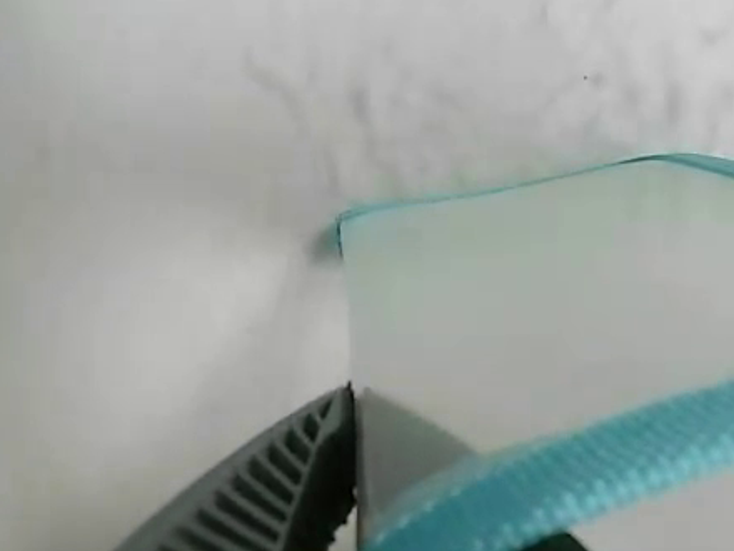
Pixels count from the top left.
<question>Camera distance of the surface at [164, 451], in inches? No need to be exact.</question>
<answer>11</answer>
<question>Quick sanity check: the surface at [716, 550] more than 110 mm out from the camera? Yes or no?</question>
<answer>Yes</answer>
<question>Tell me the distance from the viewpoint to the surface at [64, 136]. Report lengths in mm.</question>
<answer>296</answer>
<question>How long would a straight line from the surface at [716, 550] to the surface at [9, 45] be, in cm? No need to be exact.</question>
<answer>32</answer>
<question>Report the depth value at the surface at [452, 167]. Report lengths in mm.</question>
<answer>281</answer>
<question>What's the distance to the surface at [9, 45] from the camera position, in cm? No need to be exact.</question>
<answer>30</answer>
